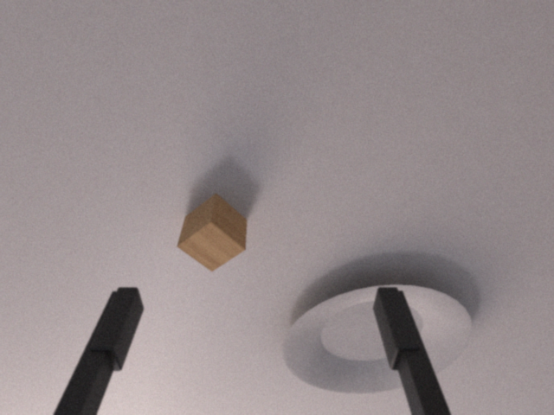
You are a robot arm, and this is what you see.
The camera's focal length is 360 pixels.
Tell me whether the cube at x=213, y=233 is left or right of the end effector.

Left.

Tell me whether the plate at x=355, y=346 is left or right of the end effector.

Right.

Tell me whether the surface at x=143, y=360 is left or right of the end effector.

Left.

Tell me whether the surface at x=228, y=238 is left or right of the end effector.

Left.

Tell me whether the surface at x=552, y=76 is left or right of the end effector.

Right.

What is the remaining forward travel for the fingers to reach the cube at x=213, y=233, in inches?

About 3 inches.

